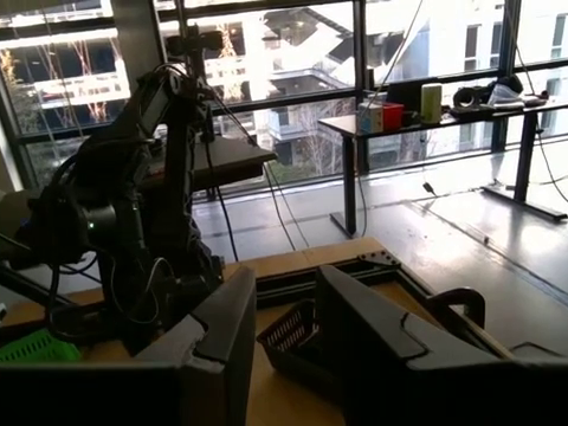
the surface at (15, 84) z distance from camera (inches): 119.2
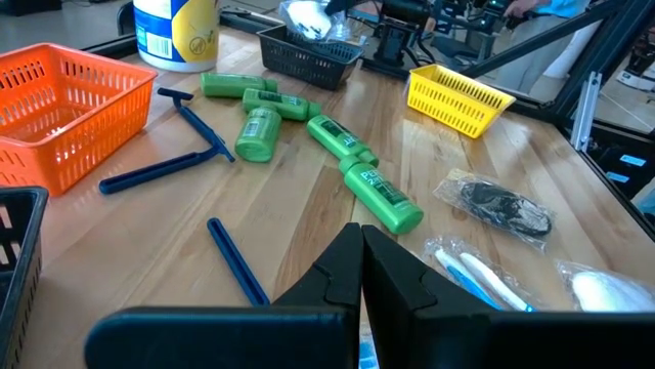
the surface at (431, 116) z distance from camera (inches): 22.4
